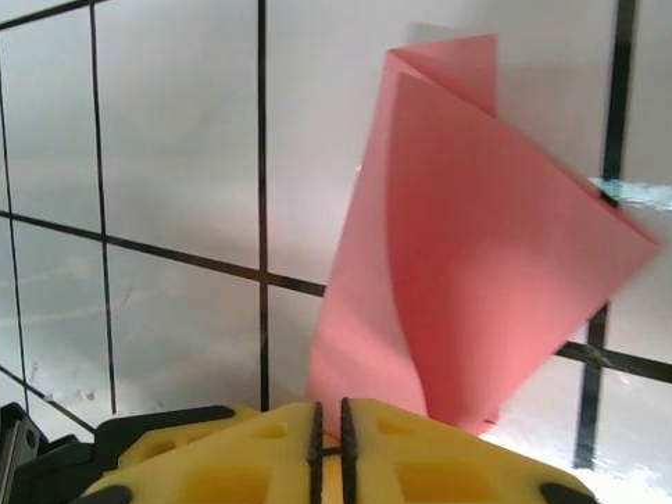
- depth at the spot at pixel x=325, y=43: 0.149 m
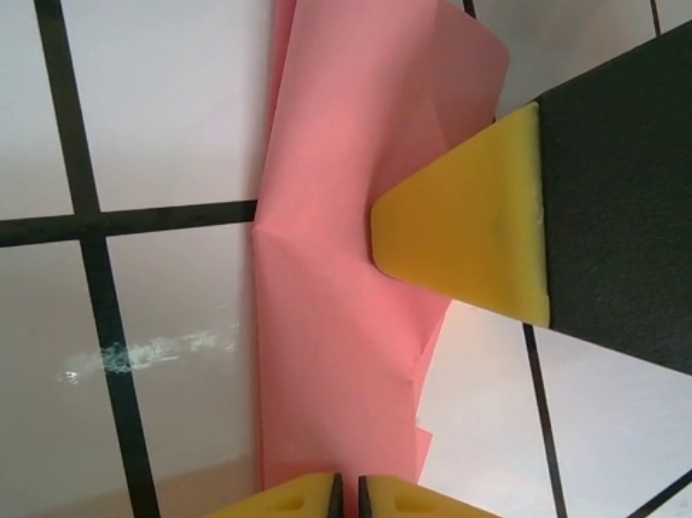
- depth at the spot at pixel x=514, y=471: 0.135 m
